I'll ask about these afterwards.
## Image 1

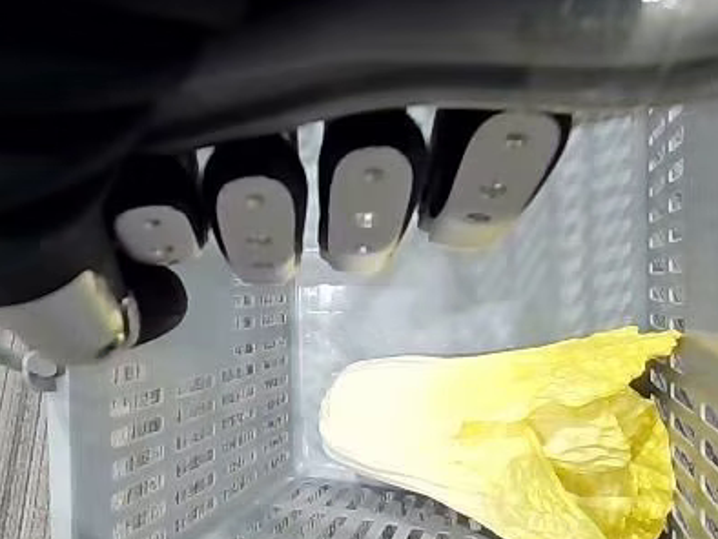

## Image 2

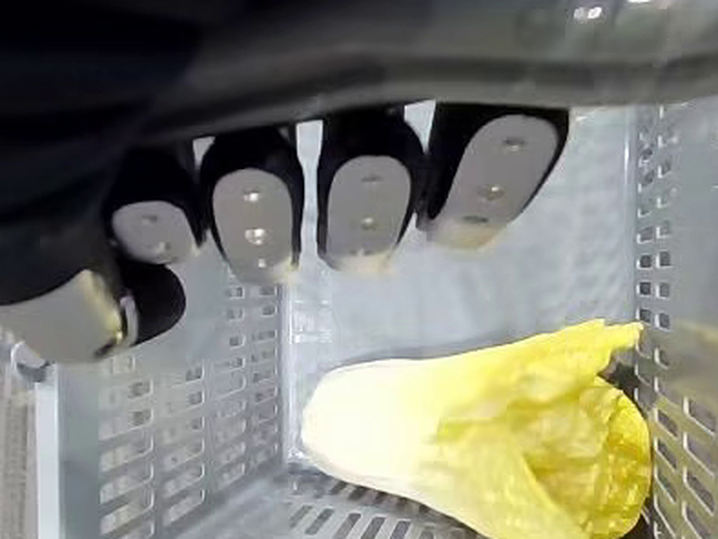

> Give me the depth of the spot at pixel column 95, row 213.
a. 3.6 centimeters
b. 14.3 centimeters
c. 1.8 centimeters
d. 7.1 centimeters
d. 7.1 centimeters
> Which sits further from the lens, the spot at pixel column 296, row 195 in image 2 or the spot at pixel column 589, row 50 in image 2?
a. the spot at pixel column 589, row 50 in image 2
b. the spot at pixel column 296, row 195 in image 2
b. the spot at pixel column 296, row 195 in image 2
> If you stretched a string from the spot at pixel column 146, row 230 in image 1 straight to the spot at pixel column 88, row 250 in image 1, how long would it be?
1.5 centimeters
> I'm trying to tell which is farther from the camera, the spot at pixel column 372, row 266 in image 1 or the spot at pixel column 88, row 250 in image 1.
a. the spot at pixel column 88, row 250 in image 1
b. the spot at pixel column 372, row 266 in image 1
b. the spot at pixel column 372, row 266 in image 1
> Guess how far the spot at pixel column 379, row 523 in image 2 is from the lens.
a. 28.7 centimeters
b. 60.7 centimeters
a. 28.7 centimeters
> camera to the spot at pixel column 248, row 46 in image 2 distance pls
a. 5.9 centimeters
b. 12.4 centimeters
a. 5.9 centimeters
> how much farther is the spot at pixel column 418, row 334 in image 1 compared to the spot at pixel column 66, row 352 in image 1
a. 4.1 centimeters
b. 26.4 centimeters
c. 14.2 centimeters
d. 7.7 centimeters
b. 26.4 centimeters
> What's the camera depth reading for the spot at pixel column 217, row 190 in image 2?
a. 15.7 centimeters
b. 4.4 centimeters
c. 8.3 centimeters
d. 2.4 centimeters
c. 8.3 centimeters
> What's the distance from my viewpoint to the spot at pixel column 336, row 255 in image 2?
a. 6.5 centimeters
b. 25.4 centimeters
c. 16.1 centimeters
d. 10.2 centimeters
d. 10.2 centimeters
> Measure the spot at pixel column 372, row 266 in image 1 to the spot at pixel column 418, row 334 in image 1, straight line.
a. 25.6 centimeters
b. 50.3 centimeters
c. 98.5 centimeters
a. 25.6 centimeters
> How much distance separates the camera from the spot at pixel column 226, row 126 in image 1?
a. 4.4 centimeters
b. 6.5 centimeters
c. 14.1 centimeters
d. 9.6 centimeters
b. 6.5 centimeters
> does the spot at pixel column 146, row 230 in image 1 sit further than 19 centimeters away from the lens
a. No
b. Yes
a. No
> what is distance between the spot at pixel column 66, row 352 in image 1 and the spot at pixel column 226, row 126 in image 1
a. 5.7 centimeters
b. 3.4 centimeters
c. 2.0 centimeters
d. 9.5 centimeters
a. 5.7 centimeters
